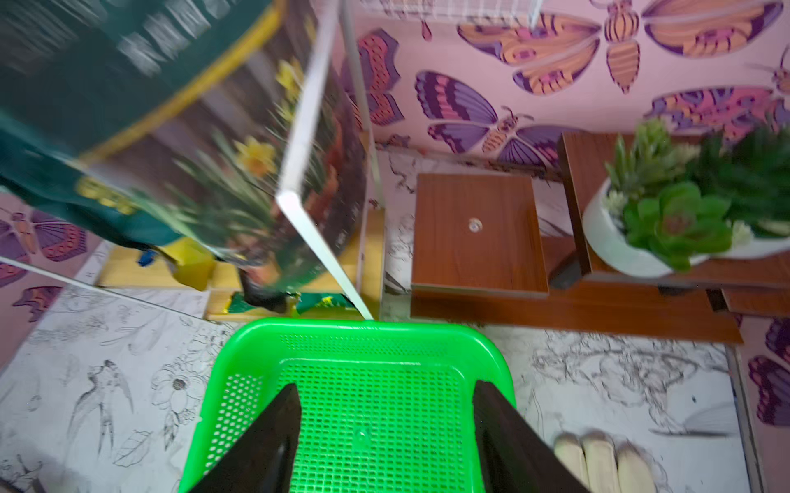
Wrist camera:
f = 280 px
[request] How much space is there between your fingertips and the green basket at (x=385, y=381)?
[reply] approx. 359 mm
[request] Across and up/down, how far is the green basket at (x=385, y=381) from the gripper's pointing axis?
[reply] 6 mm left; 278 mm down
